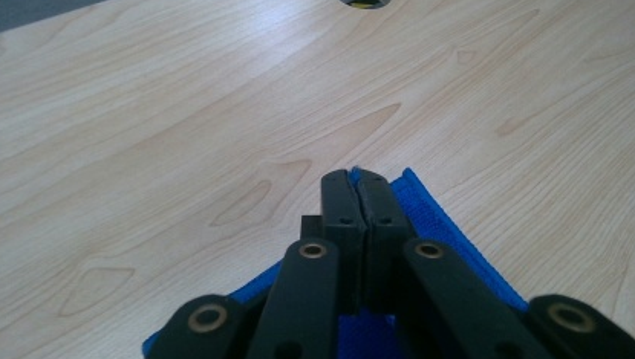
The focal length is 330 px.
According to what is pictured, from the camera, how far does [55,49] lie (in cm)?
20.5

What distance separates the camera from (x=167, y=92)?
19.6 cm

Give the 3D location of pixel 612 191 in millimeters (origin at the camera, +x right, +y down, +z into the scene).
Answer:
(172, 7, 192)

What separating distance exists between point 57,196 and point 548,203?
25.6cm

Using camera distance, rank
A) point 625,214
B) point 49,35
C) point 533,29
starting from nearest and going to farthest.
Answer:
point 625,214, point 49,35, point 533,29

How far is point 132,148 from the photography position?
17.6cm

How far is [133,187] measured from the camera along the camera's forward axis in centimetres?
16.5

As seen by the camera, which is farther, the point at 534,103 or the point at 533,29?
the point at 533,29

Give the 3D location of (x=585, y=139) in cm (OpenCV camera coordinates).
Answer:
(17.0, -2.5, 21.0)

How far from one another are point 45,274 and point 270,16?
0.204m

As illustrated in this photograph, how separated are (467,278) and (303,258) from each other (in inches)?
1.30

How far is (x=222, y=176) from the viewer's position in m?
0.173

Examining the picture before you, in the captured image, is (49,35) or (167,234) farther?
(49,35)

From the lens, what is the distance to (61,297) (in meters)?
0.139

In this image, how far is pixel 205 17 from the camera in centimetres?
23.2

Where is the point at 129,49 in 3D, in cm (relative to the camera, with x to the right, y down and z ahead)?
(-12.1, -8.3, 21.1)

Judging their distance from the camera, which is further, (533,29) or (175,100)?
(533,29)

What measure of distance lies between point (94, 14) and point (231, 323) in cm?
25.5

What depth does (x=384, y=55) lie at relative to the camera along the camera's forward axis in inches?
9.06

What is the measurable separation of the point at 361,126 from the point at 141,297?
0.143 meters

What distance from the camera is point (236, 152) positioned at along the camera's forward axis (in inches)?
7.14

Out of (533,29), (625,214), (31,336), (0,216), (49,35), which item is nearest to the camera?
(31,336)

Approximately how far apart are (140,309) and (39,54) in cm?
17.5
